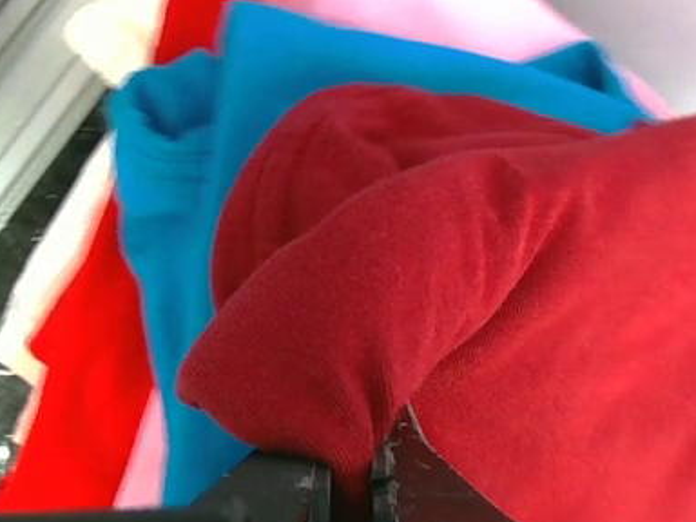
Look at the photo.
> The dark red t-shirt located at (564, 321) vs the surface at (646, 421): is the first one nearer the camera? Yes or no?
yes
